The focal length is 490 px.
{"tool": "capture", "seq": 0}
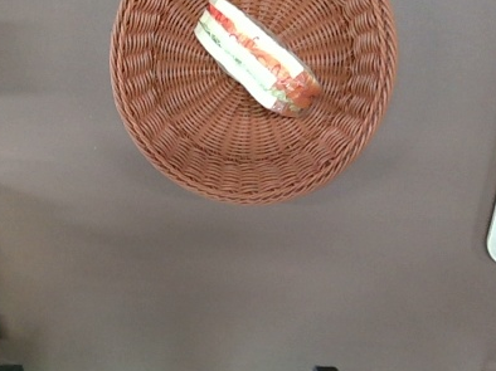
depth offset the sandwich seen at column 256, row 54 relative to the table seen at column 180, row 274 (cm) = -17.8
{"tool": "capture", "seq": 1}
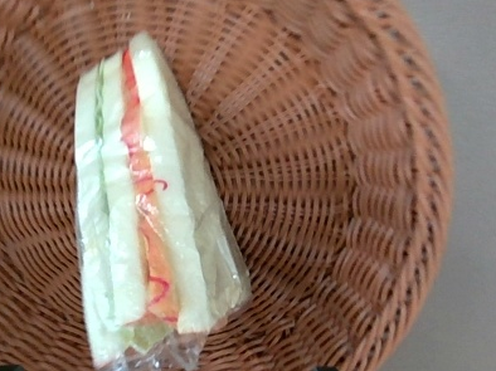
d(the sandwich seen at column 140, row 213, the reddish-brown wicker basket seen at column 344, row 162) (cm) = 12.5
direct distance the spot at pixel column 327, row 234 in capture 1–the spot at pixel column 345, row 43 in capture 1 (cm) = 10.4
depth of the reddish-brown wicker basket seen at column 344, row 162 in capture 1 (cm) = 27.0
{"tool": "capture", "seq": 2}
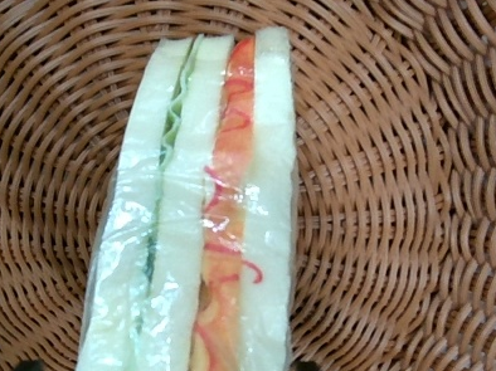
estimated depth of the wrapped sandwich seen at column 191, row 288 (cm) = 11.7
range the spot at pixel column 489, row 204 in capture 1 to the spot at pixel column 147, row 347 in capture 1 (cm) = 21.0
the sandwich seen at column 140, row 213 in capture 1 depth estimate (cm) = 19.1
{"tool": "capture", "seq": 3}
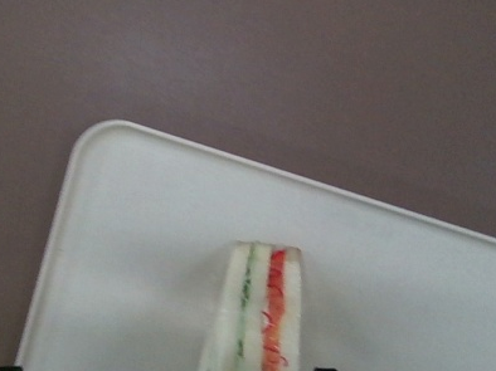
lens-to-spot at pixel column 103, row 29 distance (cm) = 34.3
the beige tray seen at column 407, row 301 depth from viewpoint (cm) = 36.1
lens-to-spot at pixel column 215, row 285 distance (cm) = 35.5
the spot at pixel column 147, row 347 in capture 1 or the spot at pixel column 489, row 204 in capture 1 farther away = spot at pixel column 489, row 204 in capture 1
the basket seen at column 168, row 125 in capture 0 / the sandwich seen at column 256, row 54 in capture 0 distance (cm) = 15.5
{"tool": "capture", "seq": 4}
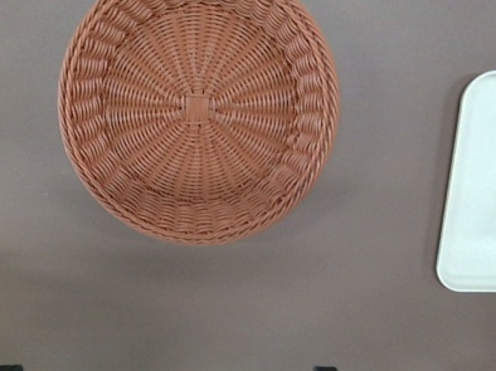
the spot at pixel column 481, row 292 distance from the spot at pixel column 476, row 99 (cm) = 24.3
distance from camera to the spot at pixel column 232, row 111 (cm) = 56.0
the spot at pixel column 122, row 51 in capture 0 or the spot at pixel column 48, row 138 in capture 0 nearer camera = spot at pixel column 122, row 51 in capture 0
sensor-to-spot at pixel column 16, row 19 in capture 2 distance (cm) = 18.4
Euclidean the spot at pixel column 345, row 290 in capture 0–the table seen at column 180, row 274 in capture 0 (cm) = 21.7
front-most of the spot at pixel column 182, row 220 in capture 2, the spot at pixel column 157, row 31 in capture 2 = spot at pixel column 182, row 220 in capture 2
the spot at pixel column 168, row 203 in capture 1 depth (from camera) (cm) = 19.2
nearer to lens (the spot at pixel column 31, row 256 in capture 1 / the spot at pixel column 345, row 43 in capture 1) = spot at pixel column 345, row 43 in capture 1
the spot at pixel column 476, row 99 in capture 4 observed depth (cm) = 58.4
